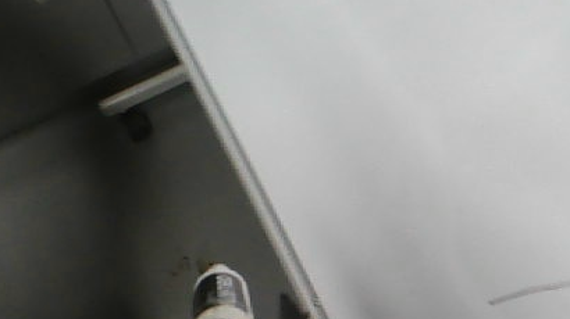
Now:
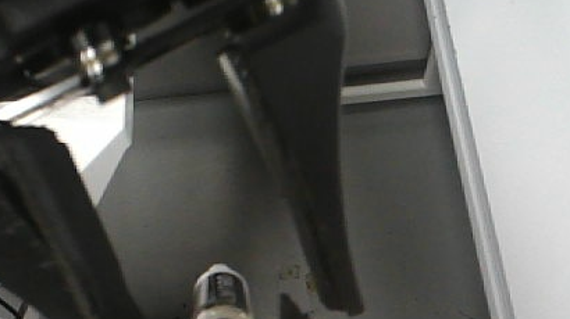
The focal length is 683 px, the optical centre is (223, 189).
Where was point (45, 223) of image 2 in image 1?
moved
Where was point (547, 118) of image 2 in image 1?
[255, 39]
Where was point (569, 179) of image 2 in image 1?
[287, 90]
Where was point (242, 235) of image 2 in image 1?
[123, 243]
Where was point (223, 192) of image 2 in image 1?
[91, 209]
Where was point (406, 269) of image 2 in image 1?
hidden
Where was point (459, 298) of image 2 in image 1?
hidden
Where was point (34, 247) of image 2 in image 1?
moved
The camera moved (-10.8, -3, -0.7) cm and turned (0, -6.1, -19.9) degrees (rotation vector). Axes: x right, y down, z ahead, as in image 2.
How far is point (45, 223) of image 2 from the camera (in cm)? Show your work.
In image 1: it moved, so can't triangulate
Depth by eye ≈ 13.9 cm
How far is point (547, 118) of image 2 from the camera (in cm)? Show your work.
In image 1: (255, 39)
Lens distortion: small
Without the rotation = (255, 39) rotated by (0, 6.1, 19.9) degrees = (377, 70)
Shift in x = 377 − 547 = -170 px
Pixels from centre = 377 − 223 = 154 px
Depth = (focal length × move right − pixels from centre × move ahead) / shift = (683 × (-10.8) − 154 × (-0.7)) / (-170) = (-7376.4 − (-107.8)) / (-170) = -7268.6 / (-170) = 42.8 cm
